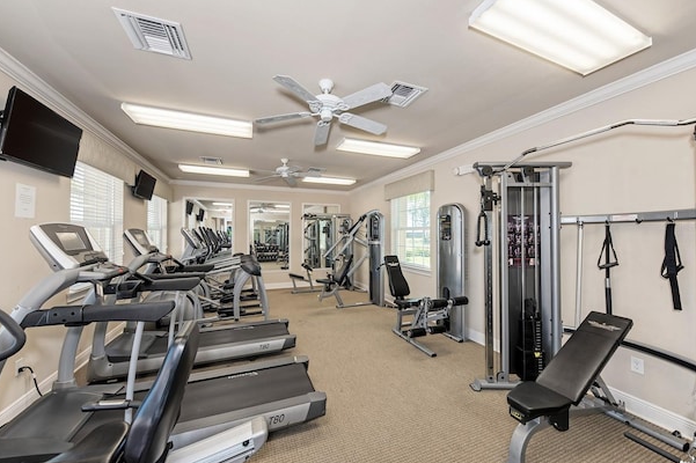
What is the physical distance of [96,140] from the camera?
2983mm

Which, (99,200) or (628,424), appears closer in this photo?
(628,424)

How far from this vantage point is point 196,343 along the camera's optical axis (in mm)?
1222

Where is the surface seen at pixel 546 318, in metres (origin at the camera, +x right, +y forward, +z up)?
(1.70, 2.52, -0.75)

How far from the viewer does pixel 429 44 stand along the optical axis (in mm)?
1710

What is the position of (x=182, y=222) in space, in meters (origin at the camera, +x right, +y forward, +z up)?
(-3.62, 6.27, 0.20)

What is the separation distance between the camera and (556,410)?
5.32ft

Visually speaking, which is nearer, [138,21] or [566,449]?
[138,21]

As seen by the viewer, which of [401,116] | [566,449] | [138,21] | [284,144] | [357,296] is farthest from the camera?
[357,296]

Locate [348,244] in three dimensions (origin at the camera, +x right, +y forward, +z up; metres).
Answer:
(-0.01, 5.93, -0.27)

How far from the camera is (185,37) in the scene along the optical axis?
1.64 m

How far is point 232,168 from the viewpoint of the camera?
195 inches

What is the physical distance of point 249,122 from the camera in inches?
114

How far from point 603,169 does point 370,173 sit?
3554 millimetres

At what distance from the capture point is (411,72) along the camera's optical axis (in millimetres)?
2006

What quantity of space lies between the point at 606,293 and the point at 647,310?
314 mm

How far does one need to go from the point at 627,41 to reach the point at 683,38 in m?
0.37

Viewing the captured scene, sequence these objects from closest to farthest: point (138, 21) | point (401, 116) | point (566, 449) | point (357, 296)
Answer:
point (138, 21), point (566, 449), point (401, 116), point (357, 296)

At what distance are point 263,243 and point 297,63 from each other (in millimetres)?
5772

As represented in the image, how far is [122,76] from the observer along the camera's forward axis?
207cm

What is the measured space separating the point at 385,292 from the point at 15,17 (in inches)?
212

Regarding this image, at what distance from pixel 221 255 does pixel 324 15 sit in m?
5.87
